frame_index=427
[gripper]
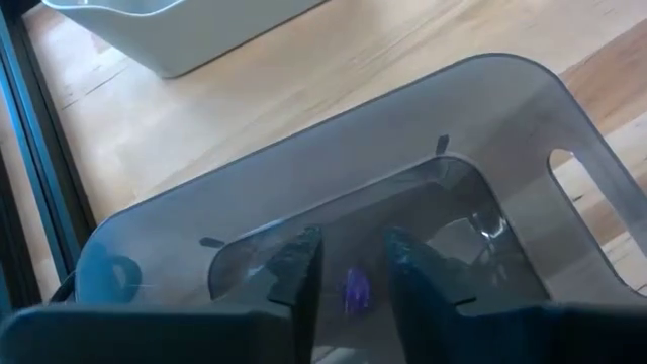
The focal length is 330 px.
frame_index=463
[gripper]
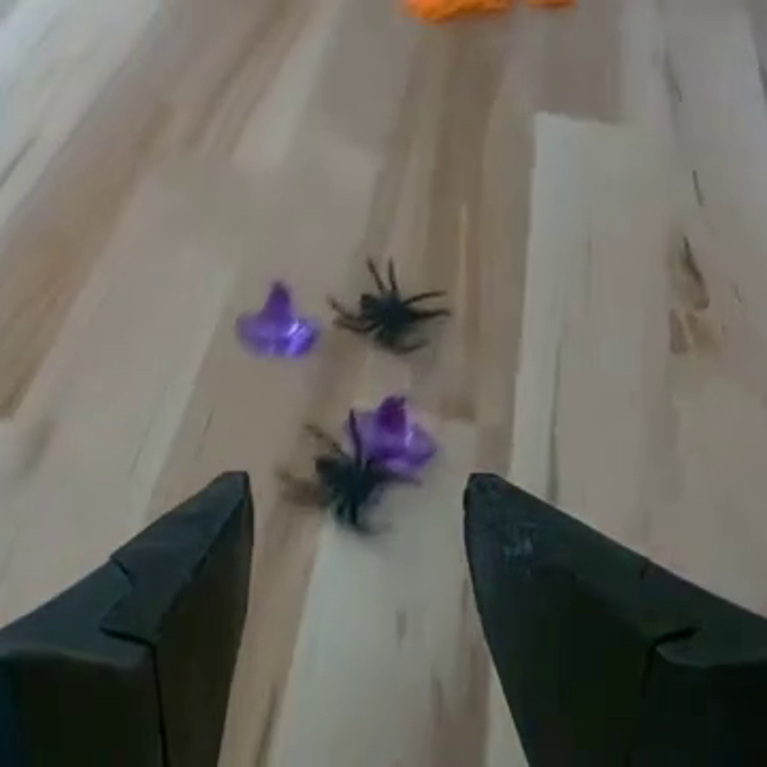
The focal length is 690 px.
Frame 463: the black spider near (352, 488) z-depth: 0.176 metres
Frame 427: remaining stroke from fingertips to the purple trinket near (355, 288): 0.054 metres
